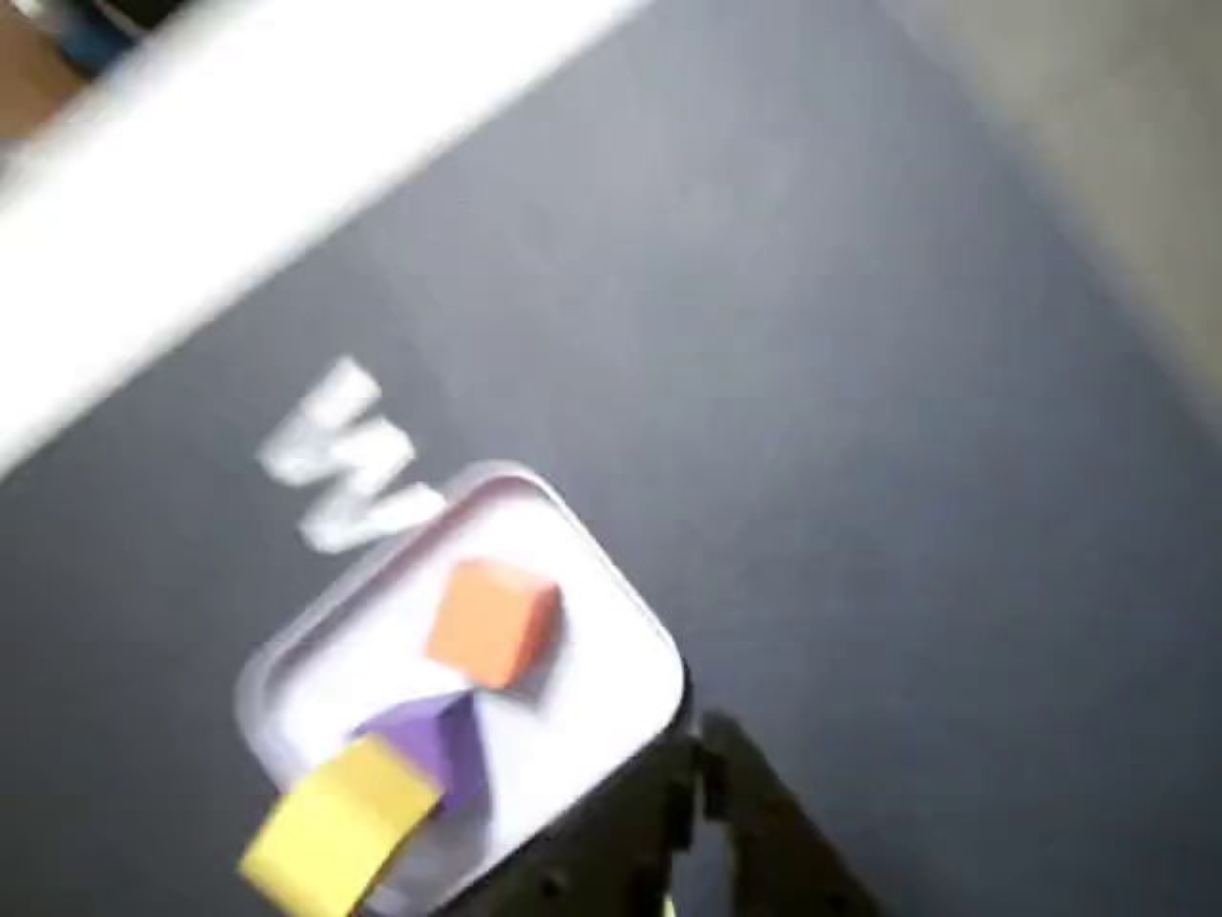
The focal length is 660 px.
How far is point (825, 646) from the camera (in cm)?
19.3
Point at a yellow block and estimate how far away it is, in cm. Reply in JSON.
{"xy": [325, 845], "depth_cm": 16.0}
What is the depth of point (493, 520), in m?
0.210
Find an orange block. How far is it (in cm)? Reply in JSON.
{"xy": [493, 625], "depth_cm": 18.4}
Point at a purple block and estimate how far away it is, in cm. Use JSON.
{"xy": [430, 730], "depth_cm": 18.3}
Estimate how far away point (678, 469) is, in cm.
20.0
